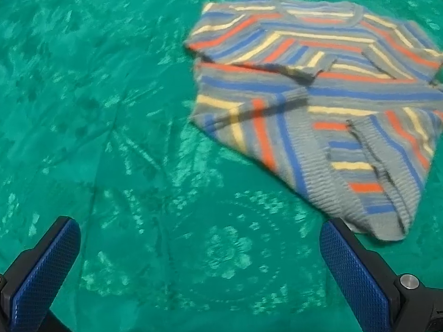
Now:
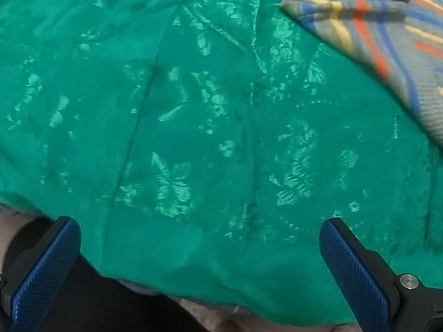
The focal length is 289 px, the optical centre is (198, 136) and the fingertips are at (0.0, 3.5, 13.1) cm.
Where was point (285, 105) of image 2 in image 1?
[189, 210]
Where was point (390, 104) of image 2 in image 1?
[280, 193]
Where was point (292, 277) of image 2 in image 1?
out of view
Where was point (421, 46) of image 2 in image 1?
[322, 126]
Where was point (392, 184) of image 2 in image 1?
[285, 258]
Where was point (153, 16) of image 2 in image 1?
[92, 143]
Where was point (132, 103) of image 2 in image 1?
[83, 217]
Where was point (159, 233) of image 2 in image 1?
[111, 307]
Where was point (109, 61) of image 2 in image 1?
[64, 183]
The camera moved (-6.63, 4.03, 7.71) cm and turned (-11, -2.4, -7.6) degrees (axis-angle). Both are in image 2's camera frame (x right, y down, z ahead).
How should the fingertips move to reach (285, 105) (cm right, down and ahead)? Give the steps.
In image 1: (189, 210)
Lens distortion: small
Without the rotation = (189, 210) rotated by (11, 2.4, 7.6) degrees = (195, 152)
Parallax in x = 195 − 285 = -90 px
Pixels from centre = 195 − 198 = -3 px
Depth = (focal length × move right − pixels from centre × move ahead) / parallax = (289 × (-6.63) − (-3) × 7.71) / (-90) = (-1916.07 − (-23.13)) / (-90) = -1892.94 / (-90) = 21.0 cm
Right of the camera ≈ 6.6 cm
Down from the camera ≈ -2.4 cm
Offset = (right, down, depth) − fingertips = (6.6, -2.4, 21.0) − (0.0, 3.5, 13.1) = (6.6, -5.9, 7.9) cm
Would the fingertips close on that exact spot? no
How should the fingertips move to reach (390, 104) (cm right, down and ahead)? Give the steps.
In image 1: (280, 193)
Lens distortion: too large to triangulate
Estimated depth ≈ 19.6 cm
Right of the camera ≈ 15.6 cm
Down from the camera ≈ -2.6 cm
Offset = (right, down, depth) − fingertips = (15.6, -2.6, 19.6) − (0.0, 3.5, 13.1) = (15.6, -6.1, 6.5) cm
Would the fingertips close on that exact spot? no
